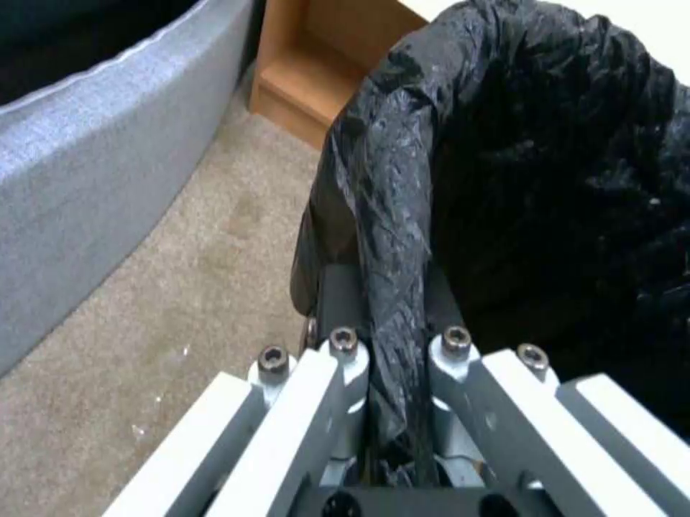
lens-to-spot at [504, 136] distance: 17.2 centimeters
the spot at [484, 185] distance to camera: 18.8 centimeters
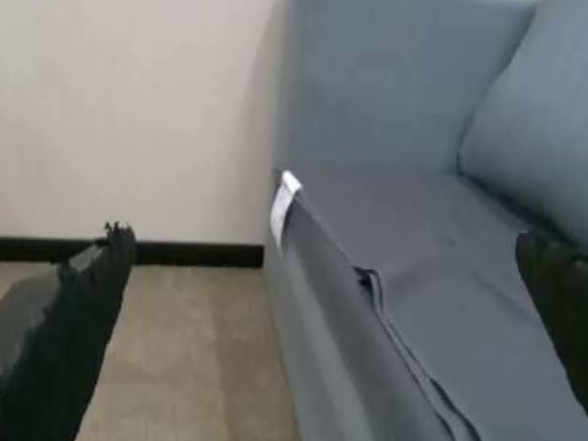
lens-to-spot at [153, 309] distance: 103.3 centimeters
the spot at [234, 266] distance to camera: 123.3 centimeters
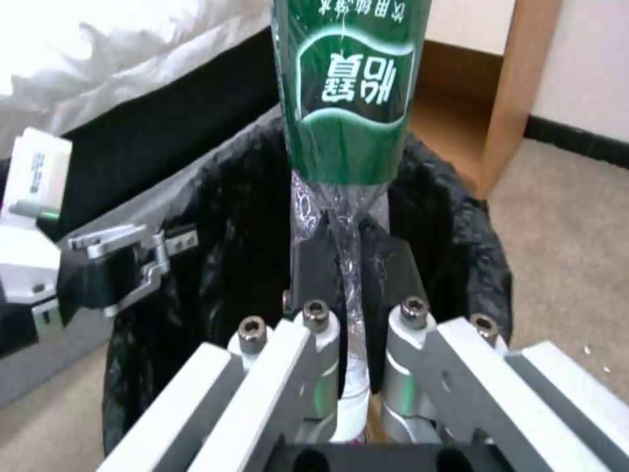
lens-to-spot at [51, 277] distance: 20.6 centimeters
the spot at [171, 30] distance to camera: 52.5 centimeters
